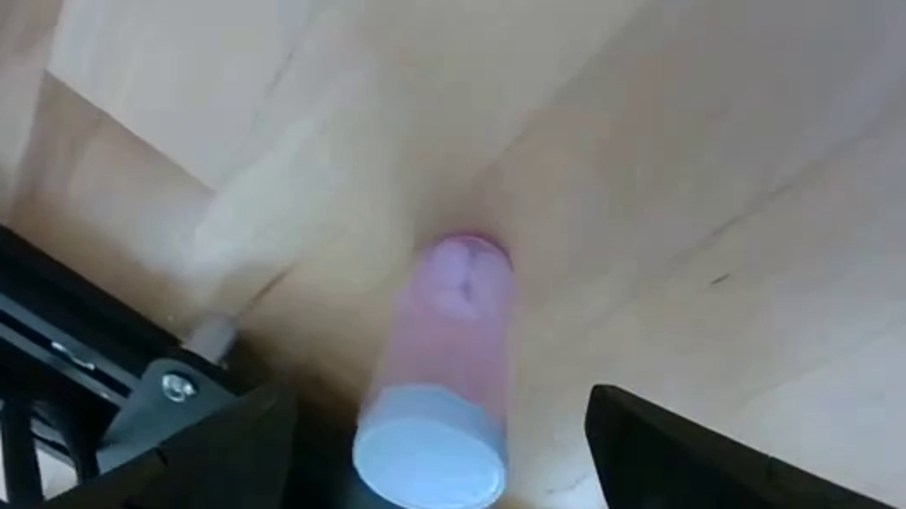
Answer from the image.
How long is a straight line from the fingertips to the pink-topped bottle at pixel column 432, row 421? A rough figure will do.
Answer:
2 cm.
